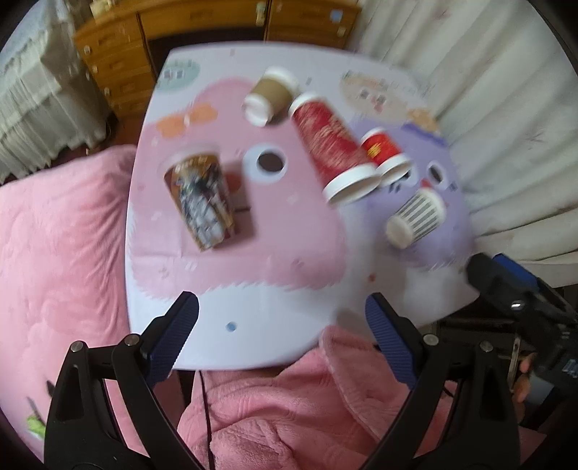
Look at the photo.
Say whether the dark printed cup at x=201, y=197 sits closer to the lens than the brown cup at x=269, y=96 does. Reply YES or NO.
YES

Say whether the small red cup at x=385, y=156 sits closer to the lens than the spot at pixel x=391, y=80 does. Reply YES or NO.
YES

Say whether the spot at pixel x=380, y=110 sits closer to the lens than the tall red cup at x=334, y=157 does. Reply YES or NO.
NO

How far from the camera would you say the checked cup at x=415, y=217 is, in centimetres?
Approximately 29.1 cm.

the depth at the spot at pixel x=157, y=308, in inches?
I'd say 10.5 in.

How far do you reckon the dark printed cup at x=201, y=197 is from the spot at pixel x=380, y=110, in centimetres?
About 42.7 cm apart.

